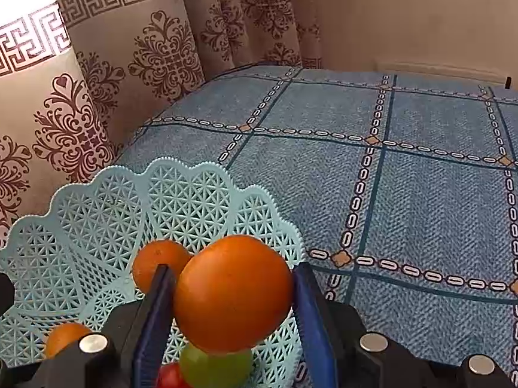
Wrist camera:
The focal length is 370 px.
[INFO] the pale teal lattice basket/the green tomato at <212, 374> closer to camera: The green tomato
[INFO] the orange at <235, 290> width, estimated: 38 millimetres
